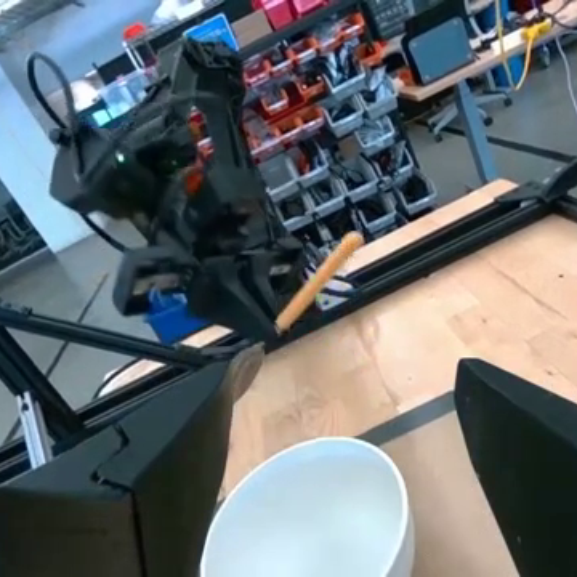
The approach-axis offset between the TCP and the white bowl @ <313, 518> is 22.6 centimeters.
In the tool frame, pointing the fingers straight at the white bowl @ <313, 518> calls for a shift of 0.6 centimeters right and 25.7 centimeters down.
